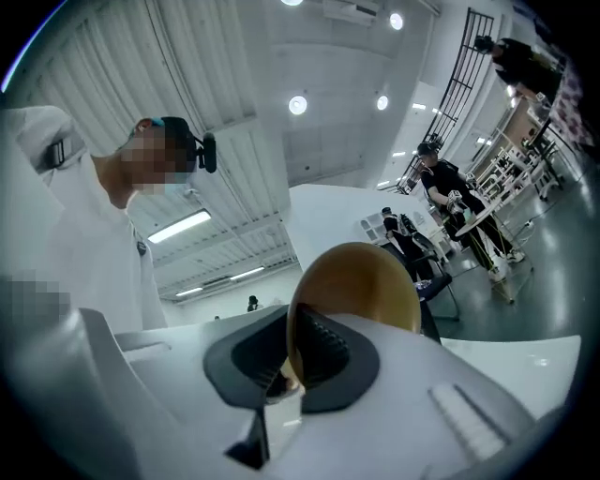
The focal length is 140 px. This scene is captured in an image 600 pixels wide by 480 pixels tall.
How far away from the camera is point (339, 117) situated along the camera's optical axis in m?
4.312

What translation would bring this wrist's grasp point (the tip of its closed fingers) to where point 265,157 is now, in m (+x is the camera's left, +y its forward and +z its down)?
(0.441, 1.810, -1.187)

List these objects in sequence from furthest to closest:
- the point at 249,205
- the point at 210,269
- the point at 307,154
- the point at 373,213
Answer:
the point at 307,154 > the point at 210,269 > the point at 373,213 > the point at 249,205

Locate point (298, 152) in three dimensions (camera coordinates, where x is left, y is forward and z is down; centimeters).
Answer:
(-10.0, 514.9, -327.2)

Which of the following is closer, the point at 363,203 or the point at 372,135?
the point at 363,203

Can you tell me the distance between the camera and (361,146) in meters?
5.758

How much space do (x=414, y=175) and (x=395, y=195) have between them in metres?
2.954

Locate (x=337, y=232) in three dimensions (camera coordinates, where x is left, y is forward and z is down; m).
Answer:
(-0.951, 3.130, -0.039)

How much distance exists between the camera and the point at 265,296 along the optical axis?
534.3 centimetres

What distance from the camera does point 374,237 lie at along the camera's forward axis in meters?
2.920

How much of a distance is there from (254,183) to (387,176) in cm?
777.3

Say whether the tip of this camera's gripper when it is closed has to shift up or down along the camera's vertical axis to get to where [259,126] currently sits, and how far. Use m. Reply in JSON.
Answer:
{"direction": "up", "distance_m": 1.352}

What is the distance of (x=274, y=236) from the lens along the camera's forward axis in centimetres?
416.5

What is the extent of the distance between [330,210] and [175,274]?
534.8 cm

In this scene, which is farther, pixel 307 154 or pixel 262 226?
pixel 307 154

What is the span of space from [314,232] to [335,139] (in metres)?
4.583

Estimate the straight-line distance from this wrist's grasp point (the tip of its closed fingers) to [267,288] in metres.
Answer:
5.921

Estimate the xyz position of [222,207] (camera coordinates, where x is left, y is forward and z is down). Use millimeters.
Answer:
(1377, 2455, -507)

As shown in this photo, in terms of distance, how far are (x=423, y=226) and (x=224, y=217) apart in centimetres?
497.3

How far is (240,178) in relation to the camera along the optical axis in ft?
6.956

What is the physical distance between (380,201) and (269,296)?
515.3cm

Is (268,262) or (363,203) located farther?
(268,262)

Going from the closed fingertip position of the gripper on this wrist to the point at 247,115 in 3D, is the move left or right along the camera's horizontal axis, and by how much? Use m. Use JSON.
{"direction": "left", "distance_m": 0.584}

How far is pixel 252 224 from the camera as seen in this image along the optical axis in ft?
10.546

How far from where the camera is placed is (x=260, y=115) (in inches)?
49.18

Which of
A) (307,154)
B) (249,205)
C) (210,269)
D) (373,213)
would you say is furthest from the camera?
(307,154)

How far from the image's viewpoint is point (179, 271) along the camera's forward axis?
3.793 meters
